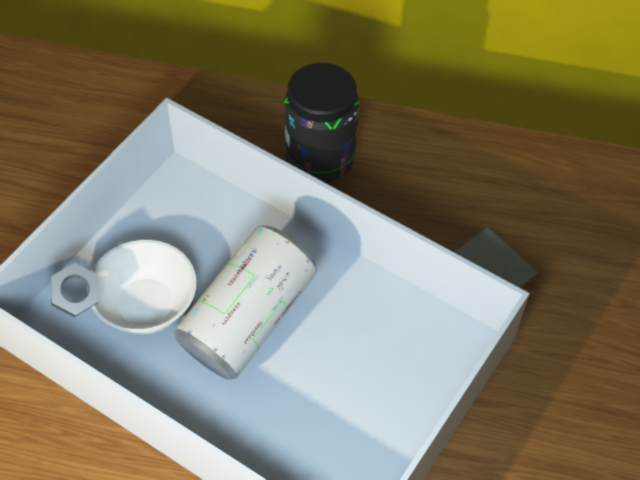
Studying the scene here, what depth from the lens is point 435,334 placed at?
99.4cm

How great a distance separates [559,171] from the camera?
3.617ft

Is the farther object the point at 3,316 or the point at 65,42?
the point at 65,42

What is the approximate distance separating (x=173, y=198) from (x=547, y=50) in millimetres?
484

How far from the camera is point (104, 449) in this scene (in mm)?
931

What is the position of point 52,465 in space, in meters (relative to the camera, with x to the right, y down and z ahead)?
(-0.219, 0.185, 0.923)

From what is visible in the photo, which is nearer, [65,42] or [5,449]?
[5,449]

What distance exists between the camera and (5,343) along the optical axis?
3.180ft

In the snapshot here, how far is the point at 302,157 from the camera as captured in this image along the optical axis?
105.9 centimetres

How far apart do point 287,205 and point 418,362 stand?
19.6 cm

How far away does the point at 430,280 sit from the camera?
1.002 metres

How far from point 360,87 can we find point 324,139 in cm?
39.1

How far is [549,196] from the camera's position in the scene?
108.5 centimetres

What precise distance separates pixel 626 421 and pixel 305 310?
292mm

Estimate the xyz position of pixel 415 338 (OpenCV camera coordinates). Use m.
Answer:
(0.084, 0.087, 0.992)

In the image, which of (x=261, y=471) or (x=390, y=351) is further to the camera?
(x=390, y=351)

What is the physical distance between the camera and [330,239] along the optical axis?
1.049 m

